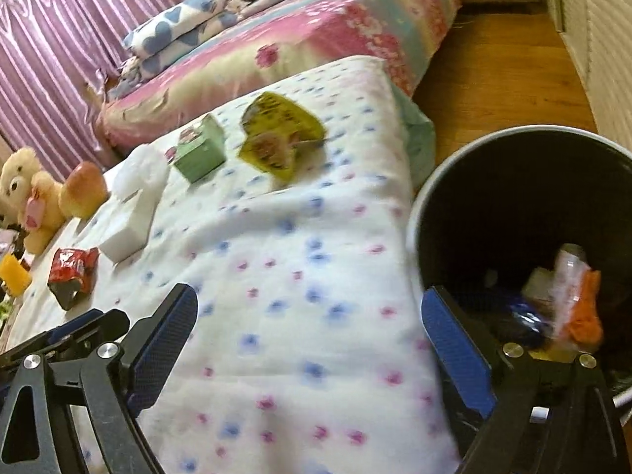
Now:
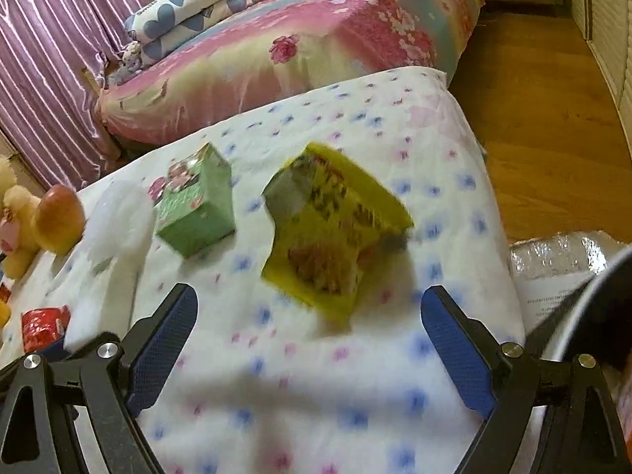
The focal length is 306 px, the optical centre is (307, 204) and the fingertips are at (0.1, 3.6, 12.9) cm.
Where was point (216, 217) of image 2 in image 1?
[213, 150]
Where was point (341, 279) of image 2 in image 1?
[283, 160]
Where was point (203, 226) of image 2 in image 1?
[205, 158]
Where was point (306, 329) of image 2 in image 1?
[264, 191]
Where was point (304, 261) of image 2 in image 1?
[261, 148]
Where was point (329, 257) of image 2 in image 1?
[274, 144]
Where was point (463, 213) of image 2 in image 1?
[360, 125]
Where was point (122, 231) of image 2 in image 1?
[146, 175]
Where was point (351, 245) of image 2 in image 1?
[288, 137]
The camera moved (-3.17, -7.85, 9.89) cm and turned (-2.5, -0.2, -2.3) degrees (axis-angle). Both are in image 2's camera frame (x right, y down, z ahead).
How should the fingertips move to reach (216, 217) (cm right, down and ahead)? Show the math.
Match in image 1: (213, 150)
Lens distortion: small
With the camera's turn undone = (213, 150) rotated by (2.5, 0.2, 2.3) degrees = (216, 132)
Disparity in y = 132 - 217 = -85 px
Pixels from centre = 132 - 204 = -72 px
Depth = (focal length * move down - pixels from centre * move ahead) / disparity = (306 * (-7.85) - (-72) * 9.89) / (-85) = (-2402.1 - (-712.08)) / (-85) = -1690.02 / (-85) = 19.9 cm
Right of the camera: about -6.2 cm
Down from the camera: about 0.9 cm
Offset = (right, down, depth) - fingertips = (-6.2, 0.9, 19.9) - (0.1, 3.6, 12.9) = (-6.3, -2.7, 7.0) cm
Between the fingers? no
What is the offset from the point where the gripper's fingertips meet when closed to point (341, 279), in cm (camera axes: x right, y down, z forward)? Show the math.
Match in image 1: (283, 160)
Lens distortion: small
With the camera's turn undone = (283, 160) rotated by (2.5, 0.2, 2.3) degrees = (286, 145)
Disparity in y = 145 - 279 = -134 px
Pixels from centre = 145 - 204 = -59 px
Depth = (focal length * move down - pixels from centre * move ahead) / disparity = (306 * (-7.85) - (-59) * 9.89) / (-134) = (-2402.1 - (-583.51)) / (-134) = -1818.59 / (-134) = 13.6 cm
Right of the camera = (x - centre x) * depth / focal length = (341 - 307) * 13.6 / 306 = 1.5 cm
Down from the camera = (y - centre y) * depth / focal length = (279 - 204) * 13.6 / 306 = 3.3 cm
Offset = (right, down, depth) - fingertips = (1.5, 3.3, 13.6) - (0.1, 3.6, 12.9) = (1.4, -0.3, 0.7) cm
Between the fingers? maybe
